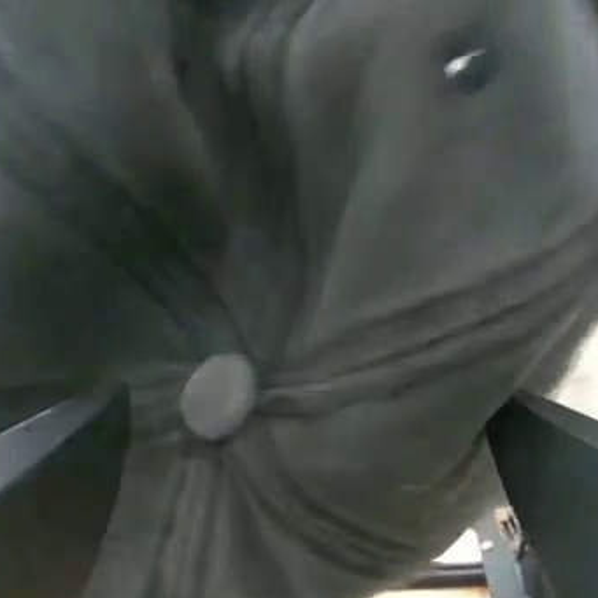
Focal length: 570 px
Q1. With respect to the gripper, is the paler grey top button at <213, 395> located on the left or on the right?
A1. Left.

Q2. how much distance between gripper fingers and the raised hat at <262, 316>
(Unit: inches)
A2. 1 in.

